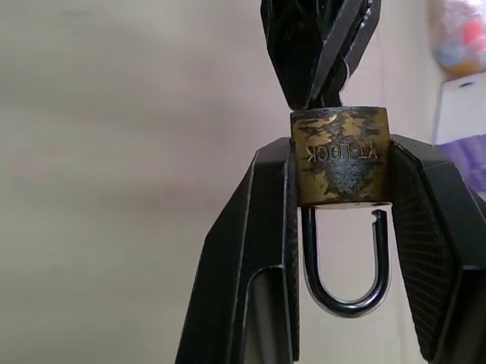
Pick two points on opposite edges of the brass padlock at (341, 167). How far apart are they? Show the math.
Real size ≈ 2.3 cm
Opposite edges: (339, 107), (343, 203)
Apparent size = √((343 − 339)² + (203 − 107)²) = 96 px
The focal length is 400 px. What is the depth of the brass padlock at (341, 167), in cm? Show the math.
Depth = focal length × real size / apparent size = 400 × 2.3 / 96 = 9.6 cm
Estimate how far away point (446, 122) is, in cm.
37.4
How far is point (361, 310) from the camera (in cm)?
9.4
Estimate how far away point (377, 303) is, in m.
0.10
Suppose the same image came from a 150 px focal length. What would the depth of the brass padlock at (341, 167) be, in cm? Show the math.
Depth = focal length × real size / apparent size = 150 × 2.3 / 96 = 3.6 cm
